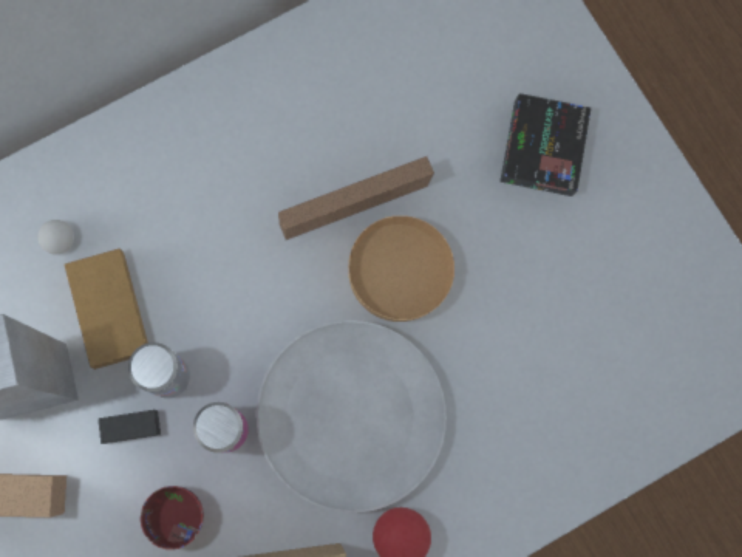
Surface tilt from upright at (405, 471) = 61 degrees
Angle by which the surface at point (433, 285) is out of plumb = 90 degrees
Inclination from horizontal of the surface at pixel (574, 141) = 0 degrees
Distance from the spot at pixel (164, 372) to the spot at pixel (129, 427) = 13.0 cm
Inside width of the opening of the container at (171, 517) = 6.7 cm
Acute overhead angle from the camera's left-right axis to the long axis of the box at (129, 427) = 10 degrees
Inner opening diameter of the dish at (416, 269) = 12.5 cm
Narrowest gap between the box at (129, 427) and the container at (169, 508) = 6.0 cm
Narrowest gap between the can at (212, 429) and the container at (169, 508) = 5.2 cm
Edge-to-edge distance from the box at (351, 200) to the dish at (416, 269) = 2.4 cm
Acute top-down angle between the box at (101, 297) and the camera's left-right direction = 73 degrees
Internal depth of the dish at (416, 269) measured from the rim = 3.2 cm
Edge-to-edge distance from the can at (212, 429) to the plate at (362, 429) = 1.1 cm
